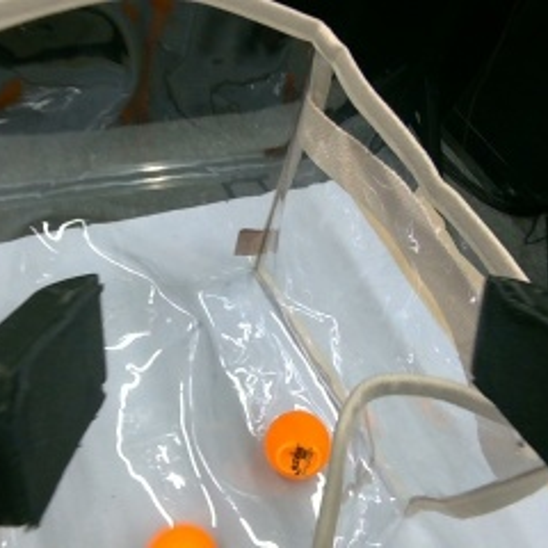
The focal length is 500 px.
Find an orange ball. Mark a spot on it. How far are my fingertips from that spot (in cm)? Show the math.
Where the fingertips would meet: at (287, 311), depth ≈ 11.2 cm
Orange ball: at (297, 437), depth ≈ 29.0 cm
Ahead = object depth - fingertip depth = 29.0 - 11.2 = 17.8 cm
Right of the fingertips ≈ 2.1 cm
Down from the fingertips ≈ 8.7 cm
Straight-line distance = sqrt(ahead^2 + right^2 + down^2) = sqrt(17.8^2 + 2.1^2 + 8.7^2) = 19.9 cm
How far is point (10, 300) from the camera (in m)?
0.342
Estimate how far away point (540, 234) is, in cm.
143.0
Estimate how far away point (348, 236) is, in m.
0.441
